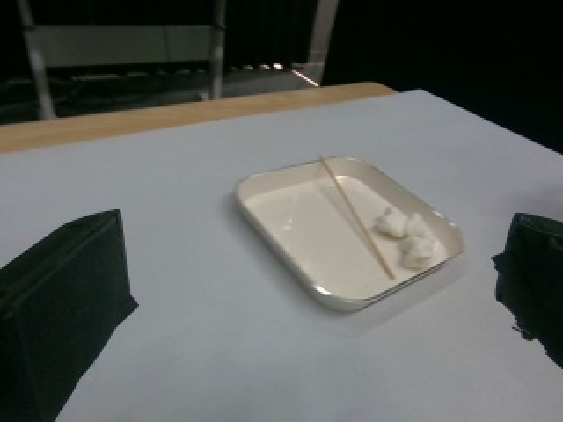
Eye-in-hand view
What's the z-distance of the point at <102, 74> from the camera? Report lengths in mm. 1909 millimeters
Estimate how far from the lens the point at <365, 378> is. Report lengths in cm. 21.5 centimeters
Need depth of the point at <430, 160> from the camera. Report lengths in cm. 44.6 centimeters
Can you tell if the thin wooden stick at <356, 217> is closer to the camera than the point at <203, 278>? no
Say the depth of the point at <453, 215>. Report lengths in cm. 36.4 centimeters
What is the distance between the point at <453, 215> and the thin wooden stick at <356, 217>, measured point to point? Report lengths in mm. 104 millimeters
